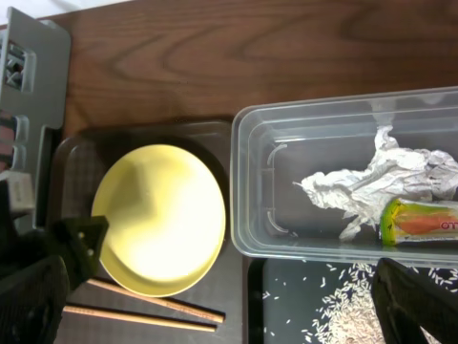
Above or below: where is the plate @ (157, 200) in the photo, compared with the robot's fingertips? Above.
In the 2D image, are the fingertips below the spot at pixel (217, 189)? Yes.
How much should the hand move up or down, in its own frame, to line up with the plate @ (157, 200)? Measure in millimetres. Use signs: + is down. 132
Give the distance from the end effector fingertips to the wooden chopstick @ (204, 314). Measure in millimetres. 301
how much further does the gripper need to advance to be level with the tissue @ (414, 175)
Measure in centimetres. 19.7
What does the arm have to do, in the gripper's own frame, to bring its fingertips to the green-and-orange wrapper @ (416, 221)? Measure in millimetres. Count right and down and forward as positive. 186, 91, 171
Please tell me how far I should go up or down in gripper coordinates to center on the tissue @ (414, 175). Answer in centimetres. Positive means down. 5.6
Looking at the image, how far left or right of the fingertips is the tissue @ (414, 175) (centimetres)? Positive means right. 19.0
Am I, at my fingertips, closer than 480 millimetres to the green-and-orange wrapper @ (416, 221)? Yes.
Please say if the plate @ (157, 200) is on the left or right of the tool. left
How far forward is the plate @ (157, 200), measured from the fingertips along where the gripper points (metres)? 0.281
